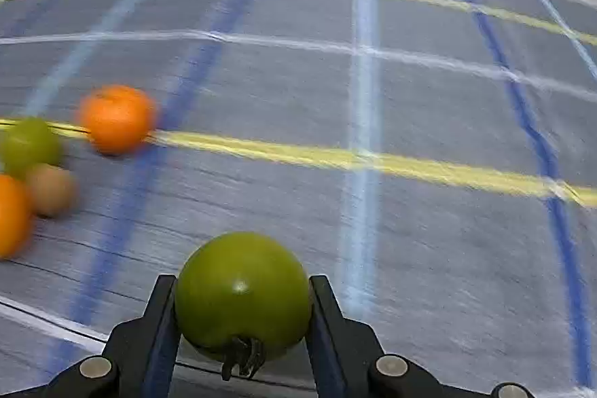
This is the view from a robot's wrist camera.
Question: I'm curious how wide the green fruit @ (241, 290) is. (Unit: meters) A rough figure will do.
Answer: 0.04 m

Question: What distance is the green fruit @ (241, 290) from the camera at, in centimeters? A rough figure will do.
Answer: 10 cm

